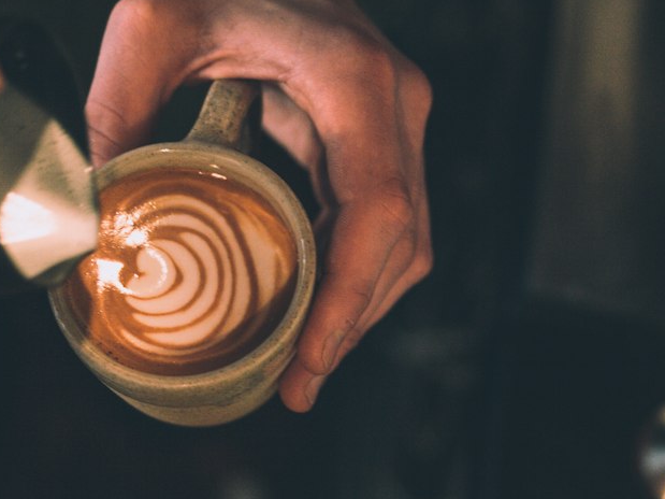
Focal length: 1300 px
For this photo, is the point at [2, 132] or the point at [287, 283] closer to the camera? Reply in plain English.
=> Depth-wise, of the point at [2, 132] and the point at [287, 283], the nearer is the point at [2, 132].
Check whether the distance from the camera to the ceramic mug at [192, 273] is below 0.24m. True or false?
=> False.
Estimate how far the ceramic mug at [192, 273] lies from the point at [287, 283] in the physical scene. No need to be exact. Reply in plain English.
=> Measured point to point, the point at [287, 283] and the ceramic mug at [192, 273] are 0.03m apart.
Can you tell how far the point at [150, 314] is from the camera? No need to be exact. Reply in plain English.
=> The camera is separated from the point at [150, 314] by 0.44m.
